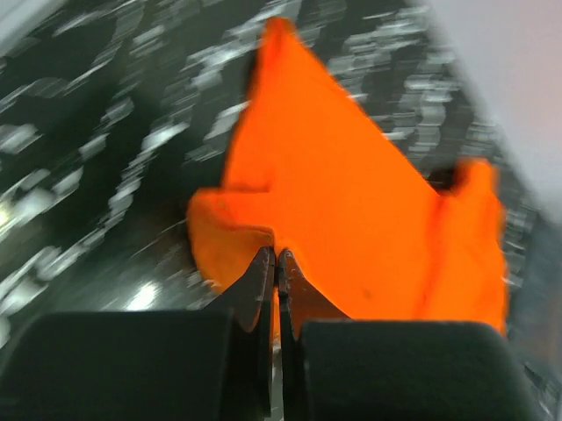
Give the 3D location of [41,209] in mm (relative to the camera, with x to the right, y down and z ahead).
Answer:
(-170, -3, 239)

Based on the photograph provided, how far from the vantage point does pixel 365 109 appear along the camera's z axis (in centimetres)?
41.9

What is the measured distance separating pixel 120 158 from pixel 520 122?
619mm

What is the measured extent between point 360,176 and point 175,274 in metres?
0.23

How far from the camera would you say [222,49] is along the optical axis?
31.7cm

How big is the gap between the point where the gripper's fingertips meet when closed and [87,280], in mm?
181

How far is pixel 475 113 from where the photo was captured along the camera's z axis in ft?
1.84

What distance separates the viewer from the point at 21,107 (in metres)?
0.23

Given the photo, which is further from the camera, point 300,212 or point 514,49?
point 514,49

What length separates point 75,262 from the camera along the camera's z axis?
250 millimetres

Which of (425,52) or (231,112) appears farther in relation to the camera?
(425,52)

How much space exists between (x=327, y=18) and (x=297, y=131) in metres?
0.15

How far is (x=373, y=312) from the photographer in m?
0.40

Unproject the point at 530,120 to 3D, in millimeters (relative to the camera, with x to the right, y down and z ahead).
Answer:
(410, -154, 558)

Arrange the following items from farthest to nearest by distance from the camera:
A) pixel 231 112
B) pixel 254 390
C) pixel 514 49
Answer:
pixel 514 49 → pixel 231 112 → pixel 254 390

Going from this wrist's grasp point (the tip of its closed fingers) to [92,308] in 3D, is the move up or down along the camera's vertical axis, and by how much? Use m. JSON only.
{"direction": "down", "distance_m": 0.052}

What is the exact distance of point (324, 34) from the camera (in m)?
0.39

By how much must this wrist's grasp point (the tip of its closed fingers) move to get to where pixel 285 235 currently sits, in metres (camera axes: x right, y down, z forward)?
(0.005, 0.002, 0.186)

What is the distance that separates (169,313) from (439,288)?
0.49m

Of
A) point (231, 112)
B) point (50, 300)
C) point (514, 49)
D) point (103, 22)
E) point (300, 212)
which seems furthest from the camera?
point (514, 49)

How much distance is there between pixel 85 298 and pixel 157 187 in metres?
0.10

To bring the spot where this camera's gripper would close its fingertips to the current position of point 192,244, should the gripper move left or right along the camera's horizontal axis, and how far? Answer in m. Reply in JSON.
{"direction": "left", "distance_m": 0.076}

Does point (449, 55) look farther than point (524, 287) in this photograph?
No

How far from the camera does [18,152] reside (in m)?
0.23

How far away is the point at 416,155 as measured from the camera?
0.47 metres

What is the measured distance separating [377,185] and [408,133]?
0.356ft

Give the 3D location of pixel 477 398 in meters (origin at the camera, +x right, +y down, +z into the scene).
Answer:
(0.017, 0.016, 0.029)
